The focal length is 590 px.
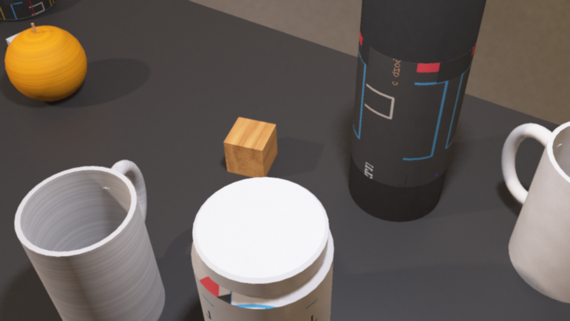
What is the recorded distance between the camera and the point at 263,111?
567mm

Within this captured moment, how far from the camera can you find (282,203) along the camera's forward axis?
1.071 ft

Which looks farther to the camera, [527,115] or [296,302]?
[527,115]

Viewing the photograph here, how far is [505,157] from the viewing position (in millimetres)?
443

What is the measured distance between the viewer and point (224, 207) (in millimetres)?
325

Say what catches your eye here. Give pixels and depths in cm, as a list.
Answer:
- jar [263, 253]: 30.2 cm
- mug [542, 211]: 38.3 cm
- cube [250, 148]: 48.1 cm

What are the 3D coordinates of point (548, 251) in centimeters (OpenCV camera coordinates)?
(17.4, 6.0, 39.1)

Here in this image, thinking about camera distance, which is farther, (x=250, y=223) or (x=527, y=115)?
(x=527, y=115)

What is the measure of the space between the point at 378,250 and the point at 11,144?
1.139ft

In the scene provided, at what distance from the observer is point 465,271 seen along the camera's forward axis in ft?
1.41

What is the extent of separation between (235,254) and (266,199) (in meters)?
0.04

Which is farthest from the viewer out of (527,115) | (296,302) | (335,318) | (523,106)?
(523,106)

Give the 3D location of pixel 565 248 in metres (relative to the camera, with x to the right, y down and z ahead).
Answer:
(0.180, 0.057, 0.378)

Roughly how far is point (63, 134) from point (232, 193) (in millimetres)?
284

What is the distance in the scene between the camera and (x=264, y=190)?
334 mm

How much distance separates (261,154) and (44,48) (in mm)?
232

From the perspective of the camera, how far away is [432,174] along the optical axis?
0.43 meters

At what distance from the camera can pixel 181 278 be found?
1.417ft
